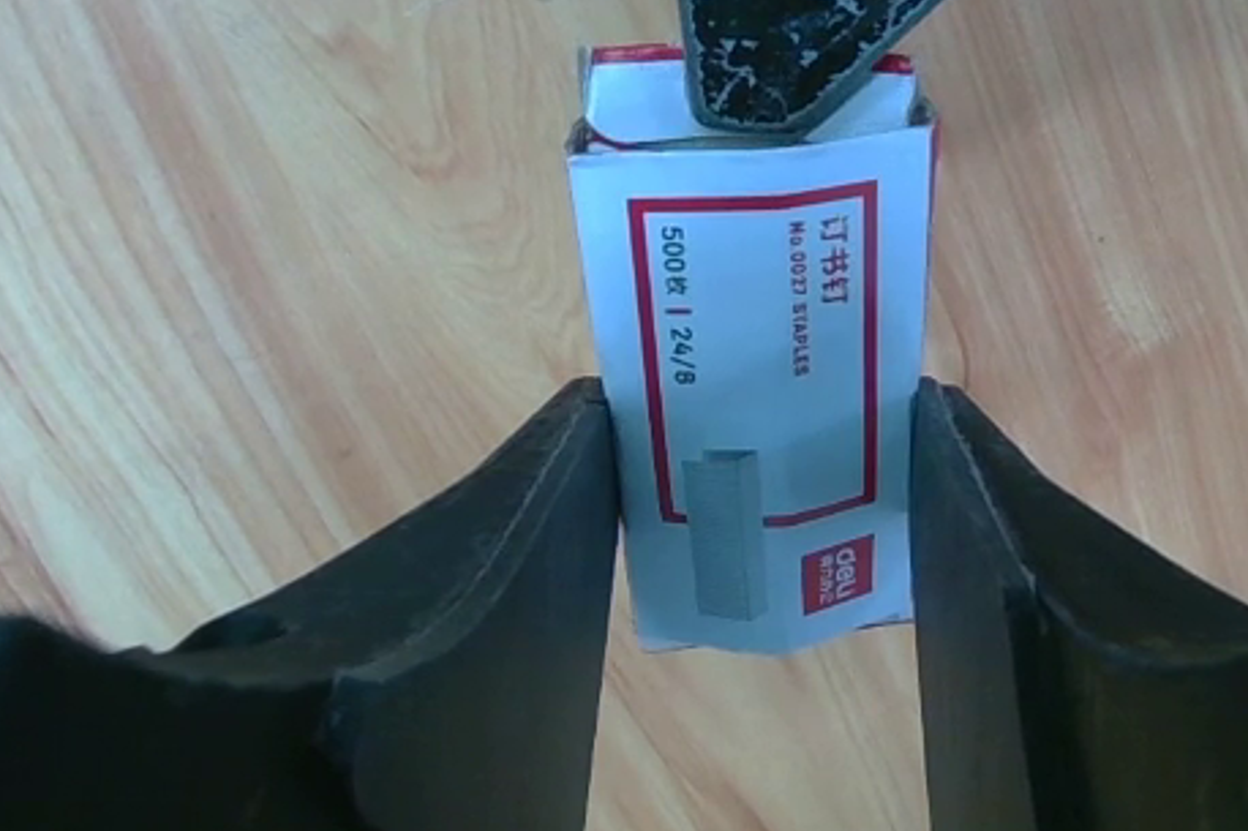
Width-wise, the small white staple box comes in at 4 centimeters.
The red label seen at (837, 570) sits 15 centimeters from the camera.
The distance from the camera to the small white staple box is 12 centimeters.
